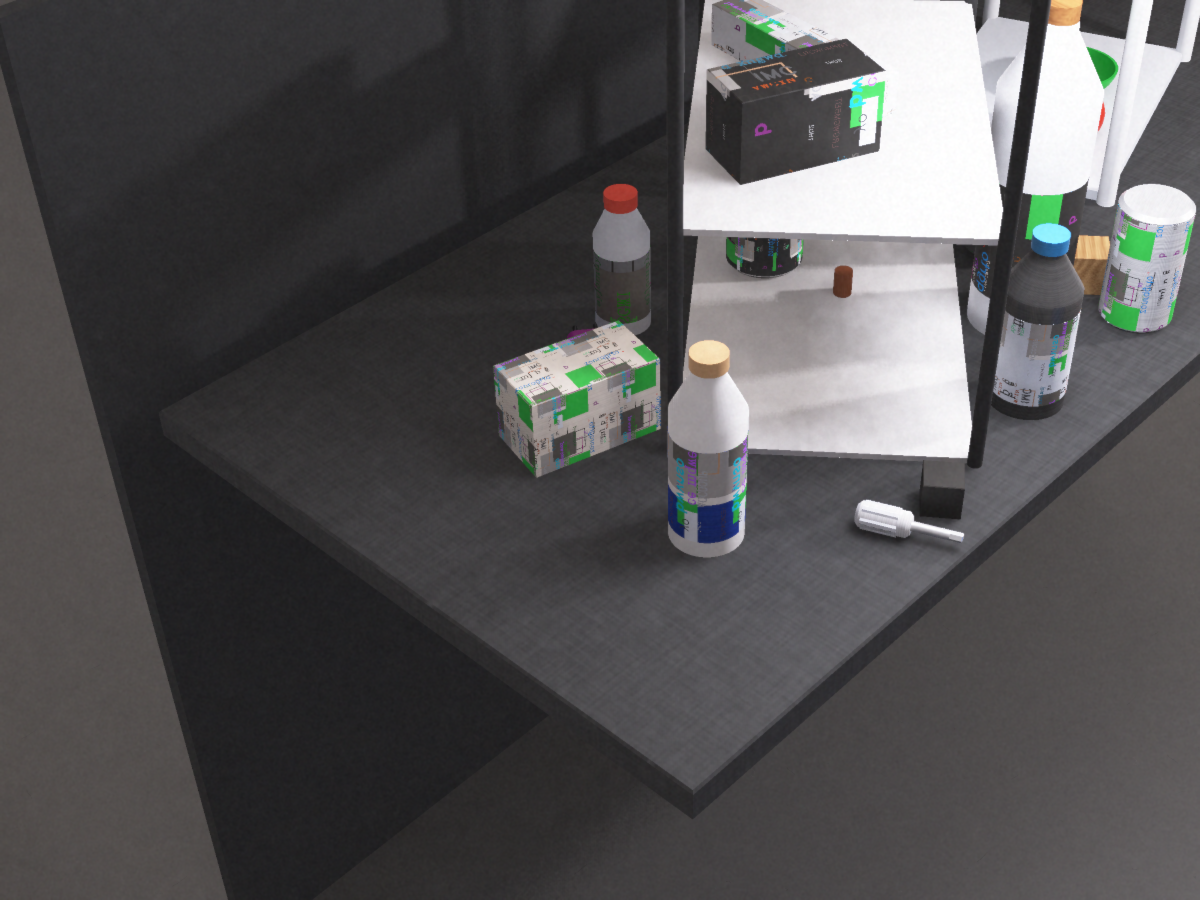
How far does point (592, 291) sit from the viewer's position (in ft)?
5.339

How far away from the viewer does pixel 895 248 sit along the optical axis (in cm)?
166.1

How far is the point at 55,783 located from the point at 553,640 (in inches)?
51.08

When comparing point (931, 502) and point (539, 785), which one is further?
point (539, 785)

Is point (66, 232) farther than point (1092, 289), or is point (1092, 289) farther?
point (1092, 289)

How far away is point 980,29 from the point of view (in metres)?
2.017

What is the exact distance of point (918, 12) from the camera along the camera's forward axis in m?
1.581

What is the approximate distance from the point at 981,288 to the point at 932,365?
89mm

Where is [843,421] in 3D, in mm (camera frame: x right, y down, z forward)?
(208, -24, 1453)

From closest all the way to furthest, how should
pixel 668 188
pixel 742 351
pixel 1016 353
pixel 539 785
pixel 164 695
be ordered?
1. pixel 668 188
2. pixel 1016 353
3. pixel 742 351
4. pixel 539 785
5. pixel 164 695

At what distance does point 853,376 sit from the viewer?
1502mm

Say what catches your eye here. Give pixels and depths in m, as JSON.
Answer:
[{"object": "cap", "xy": [842, 281], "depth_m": 1.585}, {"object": "bottle", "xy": [622, 262], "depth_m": 1.516}]

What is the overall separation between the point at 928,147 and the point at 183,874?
4.547 ft

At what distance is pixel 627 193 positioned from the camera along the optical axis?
4.917 ft

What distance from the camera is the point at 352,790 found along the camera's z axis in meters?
2.114

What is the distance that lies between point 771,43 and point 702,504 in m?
0.432

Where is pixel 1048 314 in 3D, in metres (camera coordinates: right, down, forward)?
(0.366, -0.111, 1.387)

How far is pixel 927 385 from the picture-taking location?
1.489 meters
